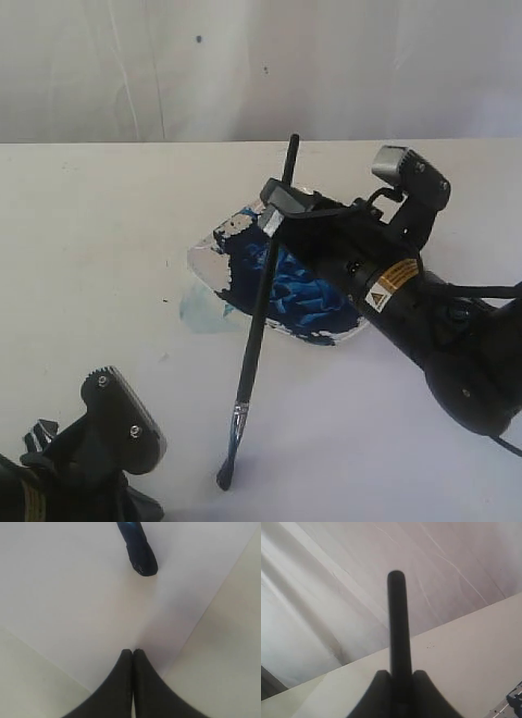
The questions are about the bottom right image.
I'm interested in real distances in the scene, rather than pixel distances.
Straight-line distance, the point at (328,697) to the point at (394,635): 820 mm.
Out of the point at (288,631) and the point at (394,635), the one further from the camera is the point at (288,631).
Measured from the camera, the point at (328,697) sits behind the point at (459,569) by 236 mm.
